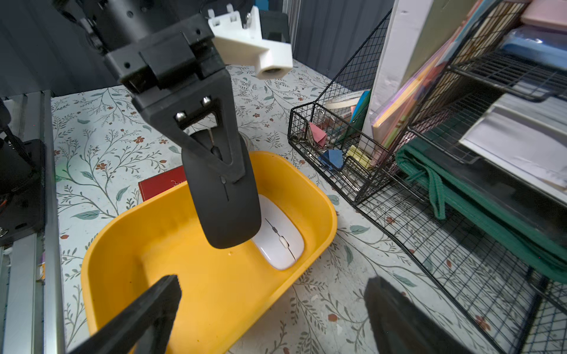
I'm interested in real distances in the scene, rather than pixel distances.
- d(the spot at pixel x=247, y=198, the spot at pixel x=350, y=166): 26 cm
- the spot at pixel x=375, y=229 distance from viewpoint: 30 cm
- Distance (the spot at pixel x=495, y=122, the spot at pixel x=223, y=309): 32 cm
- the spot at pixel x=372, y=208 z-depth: 32 cm
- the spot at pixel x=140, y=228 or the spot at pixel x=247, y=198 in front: The spot at pixel x=247, y=198
